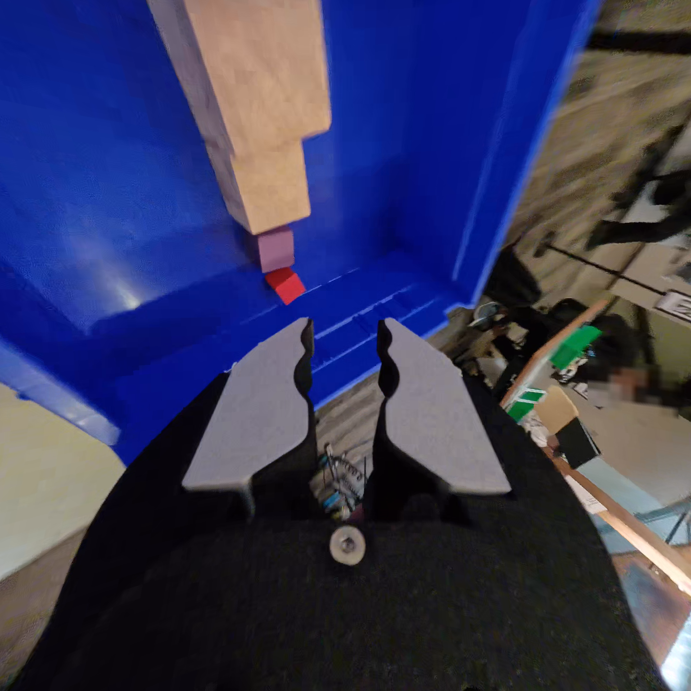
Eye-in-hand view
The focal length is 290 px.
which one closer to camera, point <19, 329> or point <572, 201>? Point <19, 329>.
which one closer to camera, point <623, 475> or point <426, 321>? Point <426, 321>.
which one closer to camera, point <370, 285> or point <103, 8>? Point <103, 8>.
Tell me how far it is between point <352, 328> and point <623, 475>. About 695.0 cm.
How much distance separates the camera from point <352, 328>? About 24.7 cm.
